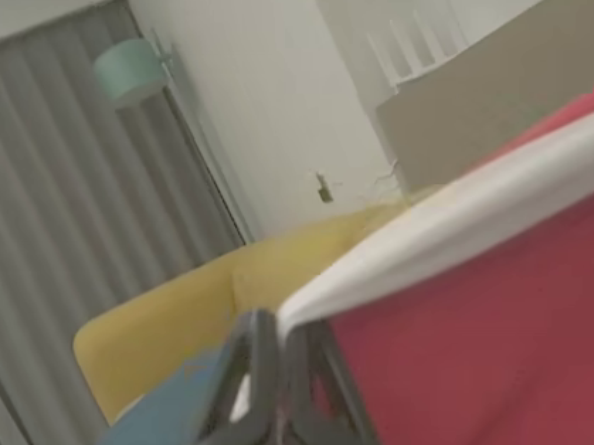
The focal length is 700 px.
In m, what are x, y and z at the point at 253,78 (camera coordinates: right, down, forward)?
(-0.150, -0.490, 2.409)

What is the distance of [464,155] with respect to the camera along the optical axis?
147.9cm

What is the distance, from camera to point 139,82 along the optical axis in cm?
301.3

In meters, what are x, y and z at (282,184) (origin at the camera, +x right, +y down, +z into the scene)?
(-0.053, -0.138, 2.618)

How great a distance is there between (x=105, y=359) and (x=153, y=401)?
101.0 centimetres

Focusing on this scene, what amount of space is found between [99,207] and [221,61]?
1206mm

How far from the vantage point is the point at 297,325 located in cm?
9.4

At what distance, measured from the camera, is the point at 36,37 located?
137.20 inches

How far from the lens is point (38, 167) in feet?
11.199

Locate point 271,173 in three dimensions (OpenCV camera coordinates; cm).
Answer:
(-9.7, -18.5, 268.5)

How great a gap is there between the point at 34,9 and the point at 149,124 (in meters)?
0.778

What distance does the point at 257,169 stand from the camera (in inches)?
112.03

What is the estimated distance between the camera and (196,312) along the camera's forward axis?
261.1cm

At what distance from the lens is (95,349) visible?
8.460 ft

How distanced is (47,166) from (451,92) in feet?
8.296

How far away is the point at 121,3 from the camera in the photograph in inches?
142.17
